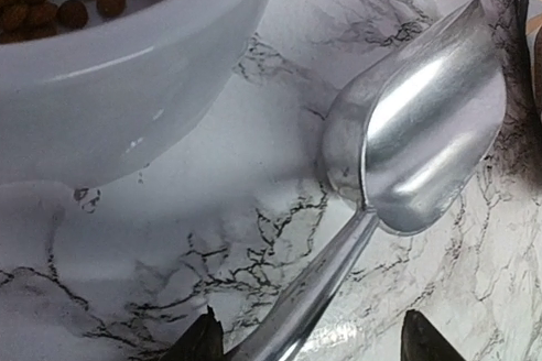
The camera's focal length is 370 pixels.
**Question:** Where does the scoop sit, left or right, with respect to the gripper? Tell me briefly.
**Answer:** Horizontally, the scoop is offset from the gripper to the right.

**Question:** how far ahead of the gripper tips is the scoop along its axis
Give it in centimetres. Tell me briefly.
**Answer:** Along the tool axis, the scoop sits beyond the tool tip by 6.0 cm.

